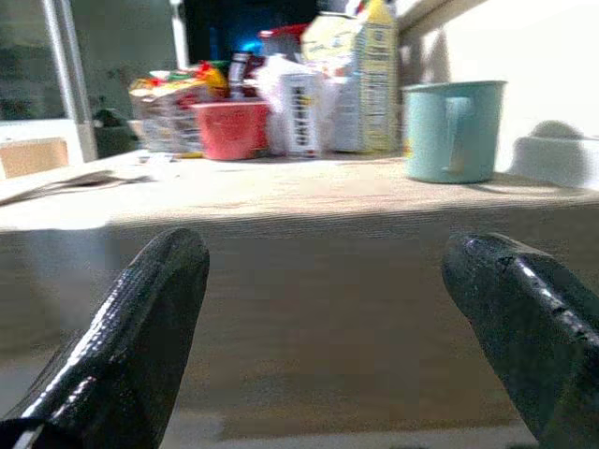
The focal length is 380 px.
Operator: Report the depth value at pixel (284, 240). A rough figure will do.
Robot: 232 mm
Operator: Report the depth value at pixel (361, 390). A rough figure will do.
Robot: 271 mm
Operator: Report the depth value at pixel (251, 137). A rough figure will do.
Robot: 528 mm
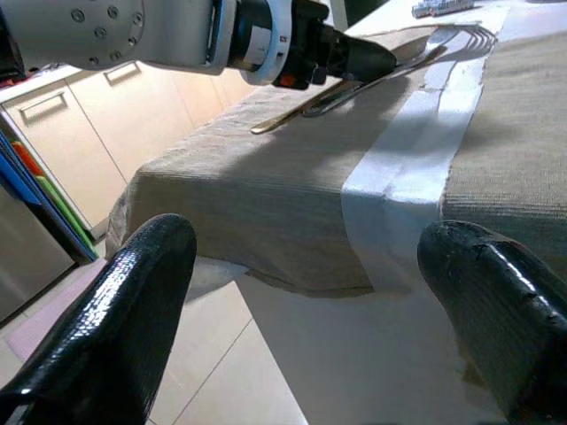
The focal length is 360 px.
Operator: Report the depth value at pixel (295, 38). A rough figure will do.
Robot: 226 mm
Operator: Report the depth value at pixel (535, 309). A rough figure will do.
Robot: 61 mm
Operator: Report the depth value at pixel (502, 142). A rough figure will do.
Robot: 159 mm
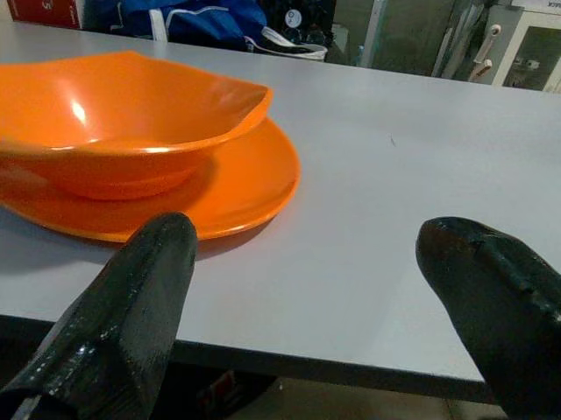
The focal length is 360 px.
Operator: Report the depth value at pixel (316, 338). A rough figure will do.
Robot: 155 mm
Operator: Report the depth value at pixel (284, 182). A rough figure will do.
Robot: 246 mm
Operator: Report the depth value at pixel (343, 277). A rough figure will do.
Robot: 186 mm
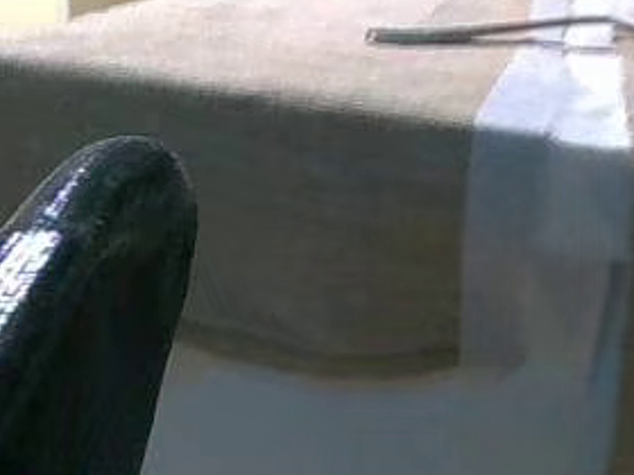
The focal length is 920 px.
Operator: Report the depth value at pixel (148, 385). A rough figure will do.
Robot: 90 mm
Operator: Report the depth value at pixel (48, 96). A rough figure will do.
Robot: 290 mm
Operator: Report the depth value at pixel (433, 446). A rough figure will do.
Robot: 308 mm
